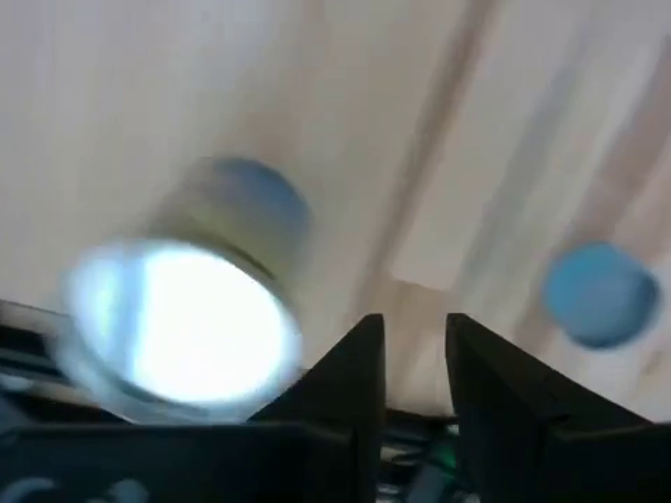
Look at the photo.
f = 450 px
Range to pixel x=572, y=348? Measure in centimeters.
It's roughly 31.7 centimeters from the lens.

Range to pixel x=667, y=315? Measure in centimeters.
It's roughly 30.6 centimeters from the lens.

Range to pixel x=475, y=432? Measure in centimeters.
It's roughly 8.0 centimeters from the lens.

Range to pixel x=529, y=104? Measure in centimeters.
It's roughly 24.6 centimeters from the lens.

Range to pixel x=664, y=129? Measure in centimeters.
It's roughly 25.1 centimeters from the lens.

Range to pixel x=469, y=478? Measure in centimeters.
It's roughly 32.0 centimeters from the lens.

